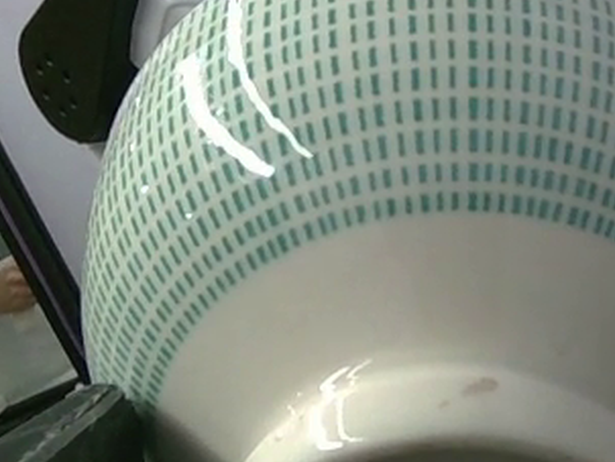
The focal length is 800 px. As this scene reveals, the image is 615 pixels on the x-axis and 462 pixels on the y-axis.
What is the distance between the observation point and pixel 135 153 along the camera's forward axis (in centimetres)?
9.6

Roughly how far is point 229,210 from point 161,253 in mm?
10

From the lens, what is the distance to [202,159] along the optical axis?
0.288 ft

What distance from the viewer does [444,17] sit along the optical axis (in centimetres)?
8.2

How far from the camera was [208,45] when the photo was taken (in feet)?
0.31

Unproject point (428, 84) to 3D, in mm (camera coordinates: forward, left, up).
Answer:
(78, -12, 15)

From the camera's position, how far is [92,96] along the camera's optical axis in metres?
0.39

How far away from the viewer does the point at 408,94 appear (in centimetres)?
7.8

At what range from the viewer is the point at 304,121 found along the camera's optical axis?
8.2 centimetres

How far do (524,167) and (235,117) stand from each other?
0.102 ft

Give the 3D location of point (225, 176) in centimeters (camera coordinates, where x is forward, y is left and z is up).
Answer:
(8.6, 0.8, 0.6)

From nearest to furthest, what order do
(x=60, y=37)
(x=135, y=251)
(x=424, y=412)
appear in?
(x=424, y=412), (x=135, y=251), (x=60, y=37)

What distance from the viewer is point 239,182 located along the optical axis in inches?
3.32

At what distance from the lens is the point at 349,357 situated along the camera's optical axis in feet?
0.26

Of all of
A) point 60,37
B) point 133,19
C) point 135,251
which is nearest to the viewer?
point 135,251

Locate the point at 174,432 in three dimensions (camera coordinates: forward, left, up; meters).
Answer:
(0.093, 0.014, -0.022)

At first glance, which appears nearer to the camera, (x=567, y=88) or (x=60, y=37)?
(x=567, y=88)

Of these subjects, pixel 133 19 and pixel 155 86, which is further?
pixel 133 19

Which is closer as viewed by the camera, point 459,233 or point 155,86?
point 459,233

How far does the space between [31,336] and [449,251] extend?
1374 mm
